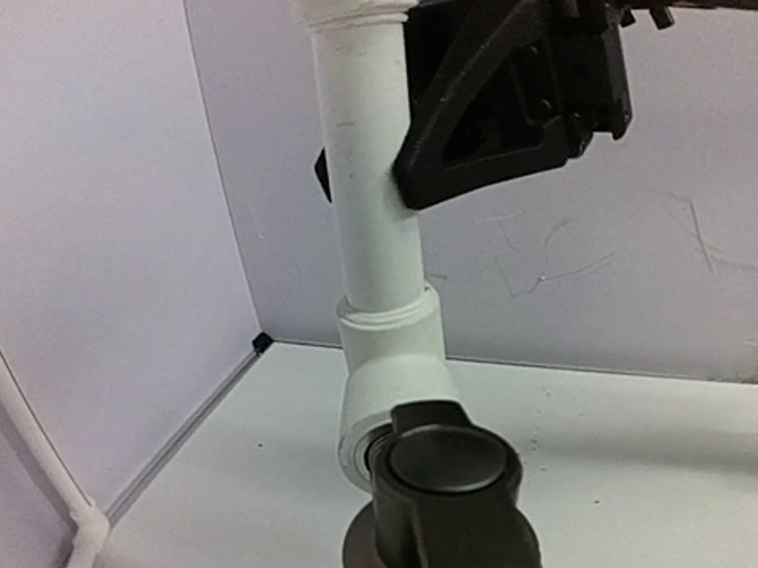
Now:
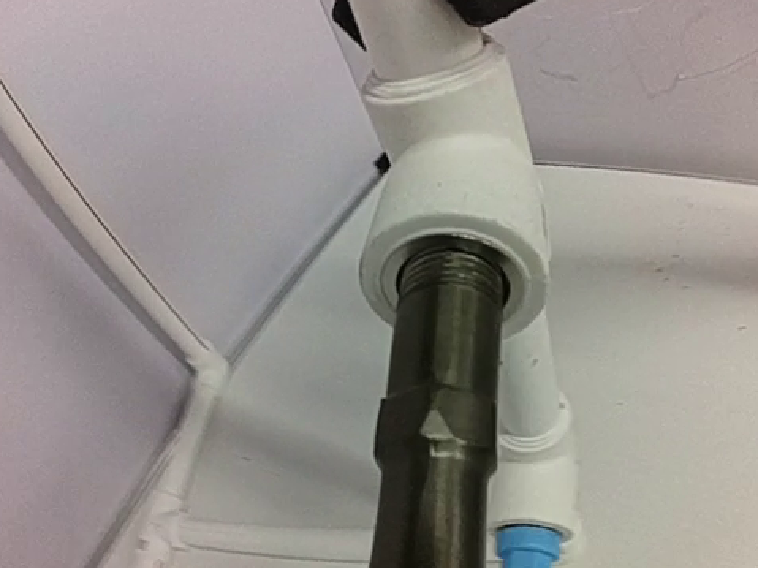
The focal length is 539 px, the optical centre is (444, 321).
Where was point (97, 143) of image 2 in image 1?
[9, 285]
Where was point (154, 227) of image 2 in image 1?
[50, 378]
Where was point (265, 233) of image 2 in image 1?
[150, 400]
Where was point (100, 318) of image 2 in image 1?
out of view
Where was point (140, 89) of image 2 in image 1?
[54, 240]
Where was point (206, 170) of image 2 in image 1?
[103, 330]
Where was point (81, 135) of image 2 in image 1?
out of view
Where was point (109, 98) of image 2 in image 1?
[26, 243]
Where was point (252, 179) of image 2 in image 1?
[143, 346]
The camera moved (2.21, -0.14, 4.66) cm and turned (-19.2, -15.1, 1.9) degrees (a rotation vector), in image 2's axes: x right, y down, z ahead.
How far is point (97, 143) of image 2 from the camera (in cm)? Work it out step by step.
Match in image 1: (9, 285)
Lens distortion: too large to triangulate
Estimated depth ≈ 43.2 cm
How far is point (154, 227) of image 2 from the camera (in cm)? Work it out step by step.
Match in image 1: (50, 378)
Lens distortion: too large to triangulate
Estimated depth ≈ 50.8 cm
